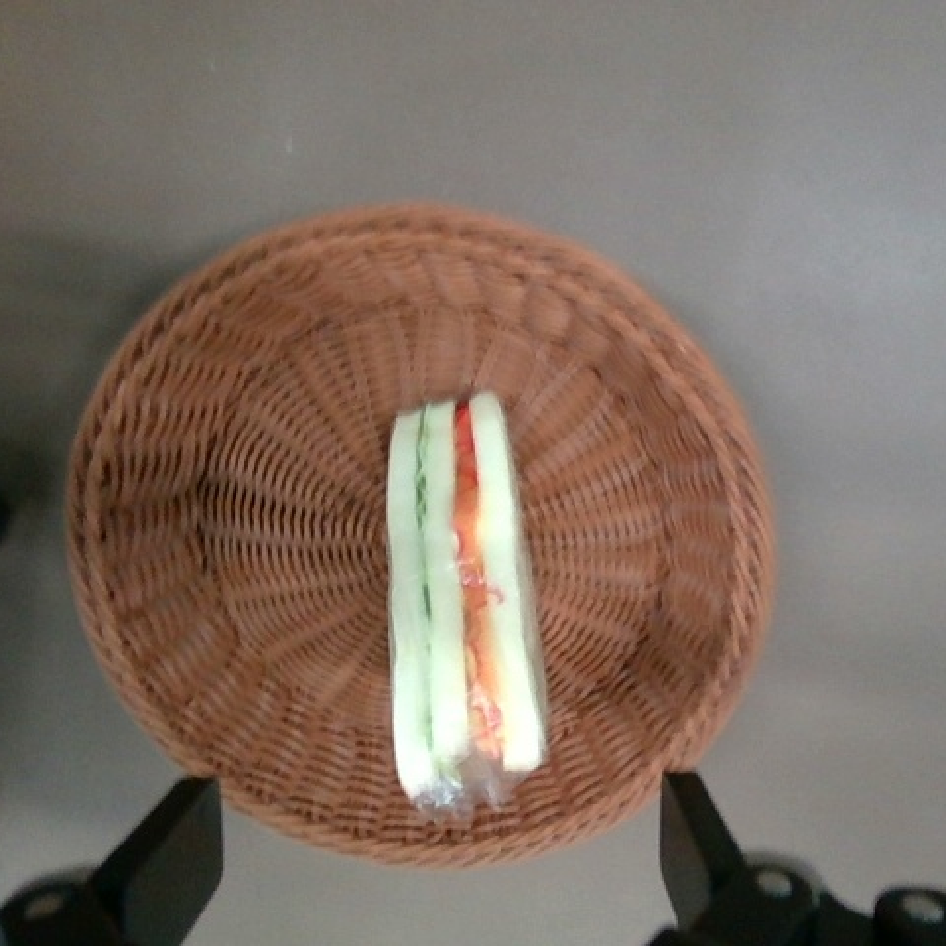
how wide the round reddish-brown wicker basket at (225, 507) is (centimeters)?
Something like 28.6cm.

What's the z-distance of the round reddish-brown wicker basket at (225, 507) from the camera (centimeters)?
About 35.0cm from the camera.

